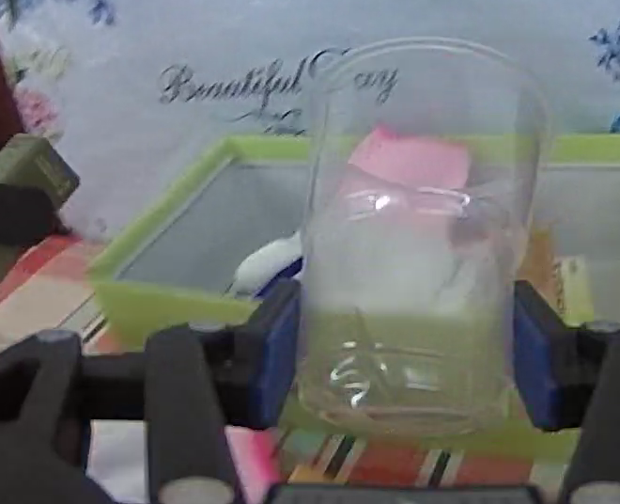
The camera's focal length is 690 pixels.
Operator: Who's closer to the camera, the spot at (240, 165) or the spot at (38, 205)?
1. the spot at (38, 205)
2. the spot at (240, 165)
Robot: 1
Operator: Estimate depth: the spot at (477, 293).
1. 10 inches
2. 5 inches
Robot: 2
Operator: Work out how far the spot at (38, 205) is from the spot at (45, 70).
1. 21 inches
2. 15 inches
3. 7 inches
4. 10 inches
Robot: 2
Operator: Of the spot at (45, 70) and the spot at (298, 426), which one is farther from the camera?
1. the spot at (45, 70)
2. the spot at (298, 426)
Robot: 1
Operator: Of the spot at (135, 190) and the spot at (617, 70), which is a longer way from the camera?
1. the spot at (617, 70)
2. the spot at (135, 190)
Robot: 2
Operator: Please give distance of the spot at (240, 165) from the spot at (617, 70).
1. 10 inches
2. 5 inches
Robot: 1
